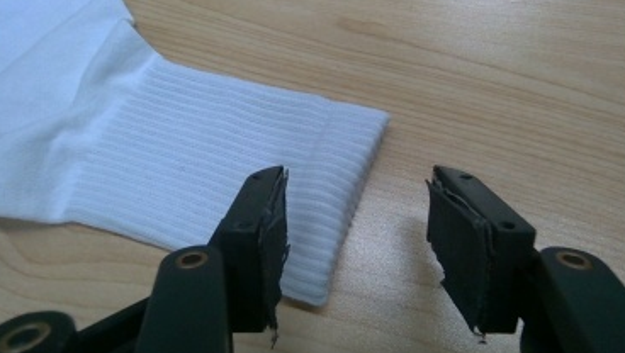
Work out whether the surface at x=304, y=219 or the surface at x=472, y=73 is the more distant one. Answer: surface at x=472, y=73
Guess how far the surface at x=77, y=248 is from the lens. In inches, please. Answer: 5.3
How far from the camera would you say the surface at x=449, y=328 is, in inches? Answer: 4.4
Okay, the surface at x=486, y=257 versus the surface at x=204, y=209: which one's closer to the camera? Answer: surface at x=486, y=257
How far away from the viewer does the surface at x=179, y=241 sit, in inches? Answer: 5.1
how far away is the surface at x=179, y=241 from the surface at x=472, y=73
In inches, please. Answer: 5.1
